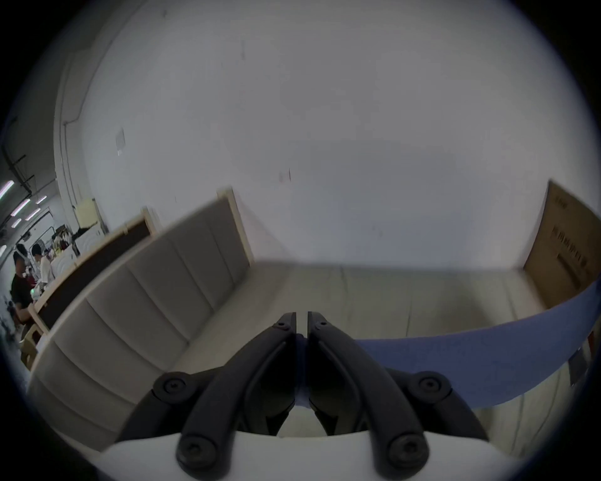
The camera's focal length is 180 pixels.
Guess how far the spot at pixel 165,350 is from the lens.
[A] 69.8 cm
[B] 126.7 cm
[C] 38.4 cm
C
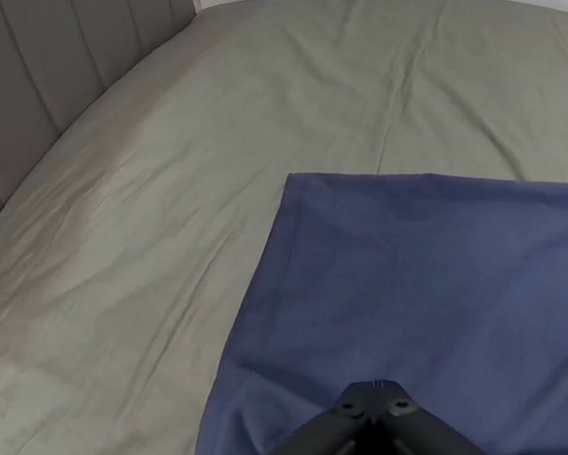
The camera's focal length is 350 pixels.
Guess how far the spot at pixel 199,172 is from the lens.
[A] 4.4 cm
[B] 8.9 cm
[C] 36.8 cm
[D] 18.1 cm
C
